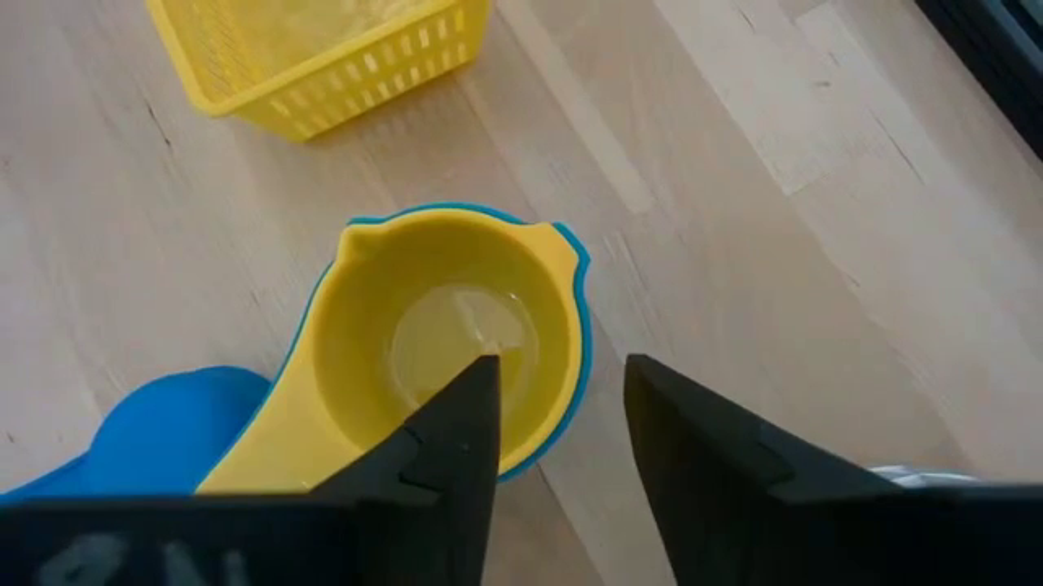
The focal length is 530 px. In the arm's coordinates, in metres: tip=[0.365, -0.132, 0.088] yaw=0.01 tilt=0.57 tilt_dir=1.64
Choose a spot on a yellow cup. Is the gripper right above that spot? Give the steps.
Yellow cup: at (450, 285)
Spot straight below the gripper: (562, 389)
Gap right in the image ≈ -0.040 m
Gap up in the image ≈ 0.038 m
Image right, in the arm's axes = (cos(yaw), sin(yaw)) = (cos(0.01), sin(0.01)) = (1.000, 0.010)
Image up, in the arm's axes = (-sin(yaw), cos(yaw)) = (-0.010, 1.000)
Move = gap right × image right + gap up × image up = -0.040 × (1.000, 0.010) + 0.038 × (-0.010, 1.000) = (-0.040, 0.038) m
Target = tip + move = (0.365, -0.132) + (-0.040, 0.038) = (0.325, -0.094) m
Distance to move = √((-0.040)² + 0.038²) = 0.055 m
Lined up (within 0.02 m)? 0.055 ≥ 0.02, so no
